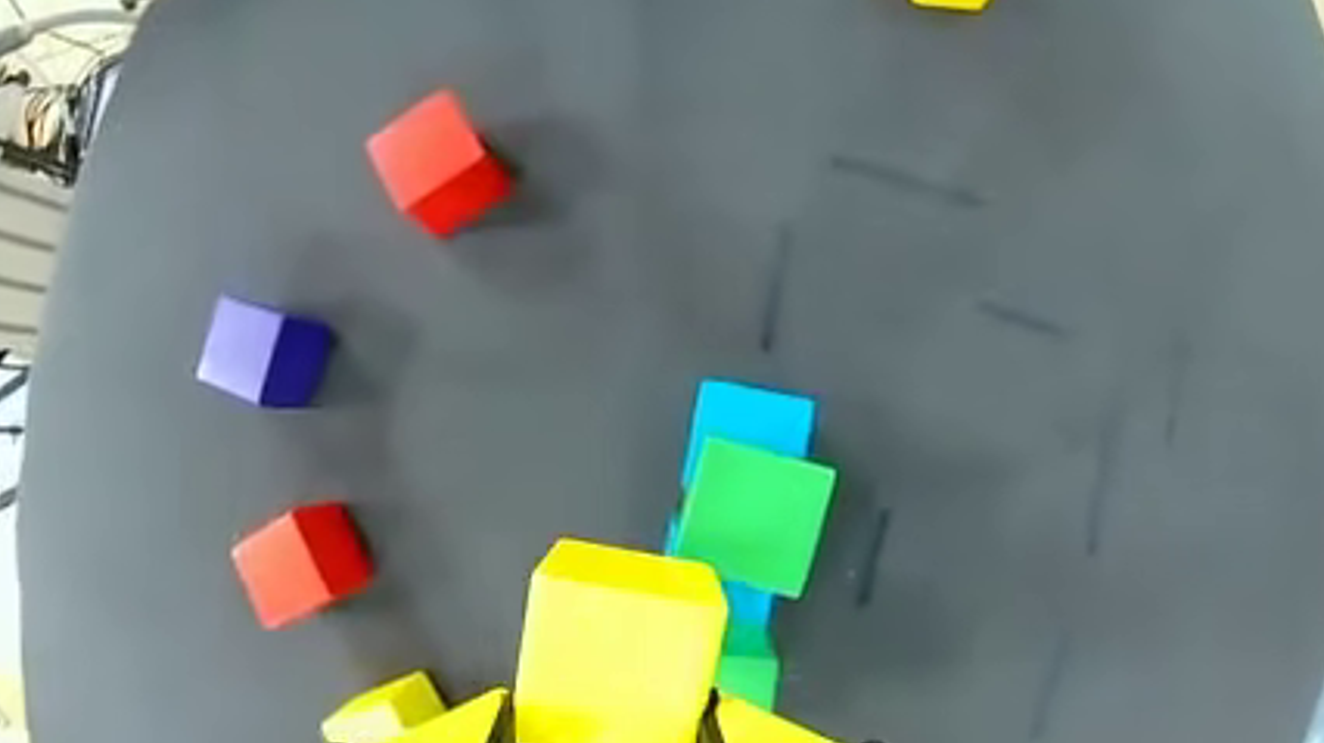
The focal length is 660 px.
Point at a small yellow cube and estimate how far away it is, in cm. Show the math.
Location: (616, 645)
Endpoints: (522, 641), (715, 675)
Span in pixels = √((715 - 522)² + (675 - 641)²) = 196 px
Actual span ≈ 3.0 cm
Distance from the camera = focal length × actual span / span in pixels = 660 × 3.0 / 196 = 10.1 cm
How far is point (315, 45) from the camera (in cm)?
20.4
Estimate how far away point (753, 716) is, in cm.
9.0
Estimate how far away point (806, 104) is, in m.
0.19
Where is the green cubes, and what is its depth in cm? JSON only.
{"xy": [756, 517], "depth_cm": 13.9}
